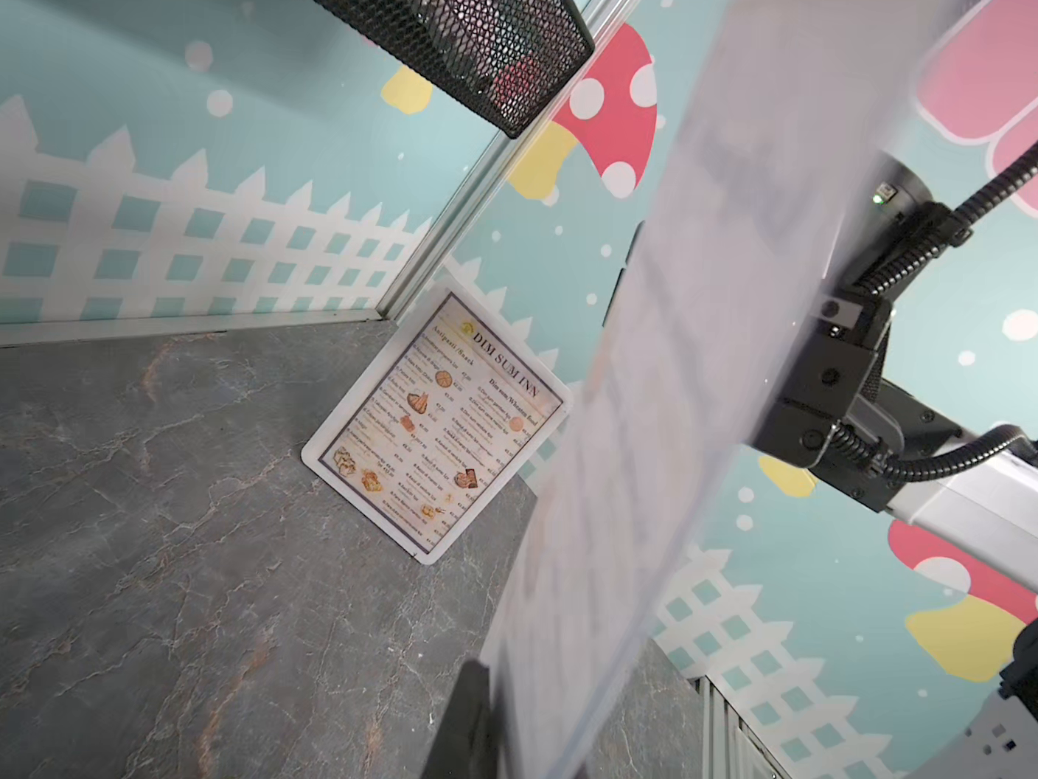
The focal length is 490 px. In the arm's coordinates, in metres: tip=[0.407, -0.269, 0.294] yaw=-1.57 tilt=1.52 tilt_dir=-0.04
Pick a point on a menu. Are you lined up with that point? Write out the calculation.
Menu: at (459, 406)
Where the gripper would land, going straight down: below the picture
Offset right in the picture ≈ 0.063 m
Offset up in the picture ≈ 0.343 m
Picture right, in the arm's axes = (cos(yaw), sin(yaw)) = (cos(-1.57), sin(-1.57)) = (0.001, -1.000)
Picture up, in the arm's axes = (-sin(yaw), cos(yaw)) = (1.000, 0.001)
Move = offset right × picture right + offset up × picture up = 0.063 × (0.001, -1.000) + 0.343 × (1.000, 0.001) = (0.343, -0.063) m
Target = tip + move = (0.407, -0.269) + (0.343, -0.063) = (0.750, -0.332) m
Length of the move = √(0.343² + (-0.063)²) = 0.349 m
Lined up (within 0.02 m)? 0.349 ≥ 0.02, so no
